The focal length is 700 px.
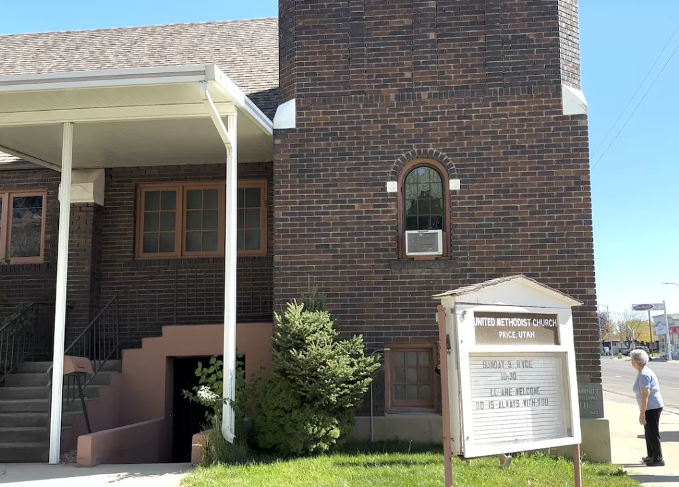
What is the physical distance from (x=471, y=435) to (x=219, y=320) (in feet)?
21.9

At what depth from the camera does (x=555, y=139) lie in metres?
9.66

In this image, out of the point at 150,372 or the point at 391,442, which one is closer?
the point at 391,442

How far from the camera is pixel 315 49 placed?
396 inches

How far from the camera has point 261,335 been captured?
34.4ft

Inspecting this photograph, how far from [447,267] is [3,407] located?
21.2ft

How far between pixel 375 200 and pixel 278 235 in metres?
1.44

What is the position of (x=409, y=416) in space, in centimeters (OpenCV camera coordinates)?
(93, 229, 935)

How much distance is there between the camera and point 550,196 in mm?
9562

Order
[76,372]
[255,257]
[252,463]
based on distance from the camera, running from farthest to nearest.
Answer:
1. [255,257]
2. [76,372]
3. [252,463]

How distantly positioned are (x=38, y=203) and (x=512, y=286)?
9.74 metres

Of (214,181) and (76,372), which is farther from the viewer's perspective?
(214,181)

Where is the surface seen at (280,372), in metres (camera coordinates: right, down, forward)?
(-0.71, 1.55, 8.48)

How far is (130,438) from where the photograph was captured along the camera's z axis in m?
9.29

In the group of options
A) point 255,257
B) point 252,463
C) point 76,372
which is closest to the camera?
point 252,463

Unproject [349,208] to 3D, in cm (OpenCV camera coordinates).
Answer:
(14, -49, 976)

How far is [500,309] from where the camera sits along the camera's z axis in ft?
20.1

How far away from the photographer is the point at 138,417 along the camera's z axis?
1077 cm

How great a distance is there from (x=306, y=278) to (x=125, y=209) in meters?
4.40

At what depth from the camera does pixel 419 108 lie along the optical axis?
389 inches

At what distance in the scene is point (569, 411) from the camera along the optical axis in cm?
639

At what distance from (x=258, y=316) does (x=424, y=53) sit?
16.0ft
